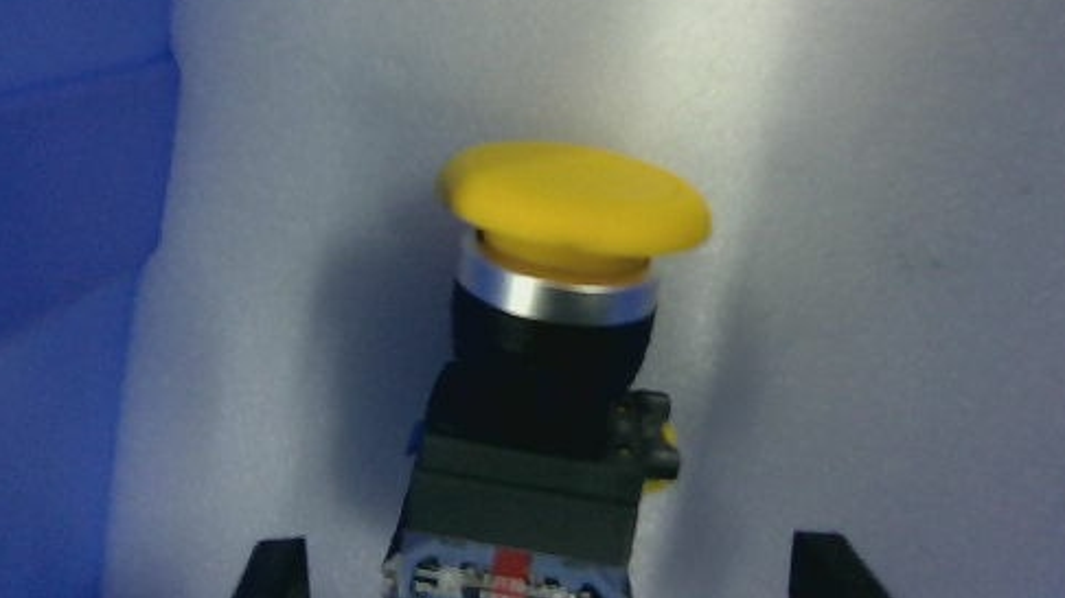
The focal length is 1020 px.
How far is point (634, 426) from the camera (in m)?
0.17
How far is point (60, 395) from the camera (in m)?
0.18
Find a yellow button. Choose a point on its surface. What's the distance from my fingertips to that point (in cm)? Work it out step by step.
Where the fingertips would meet: at (546, 579), depth ~ 16.0 cm
Yellow button: at (586, 213), depth ~ 16.4 cm
Forward = object depth - fingertip depth = 16.4 - 16.0 = 0.4 cm
Right of the fingertips ~ 0.7 cm
Down from the fingertips ~ -5.7 cm
Straight-line distance = sqrt(forward**2 + right**2 + down**2) = sqrt(0.4**2 + 0.7**2 + (-5.7)**2) = 5.8 cm
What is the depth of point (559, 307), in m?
0.16
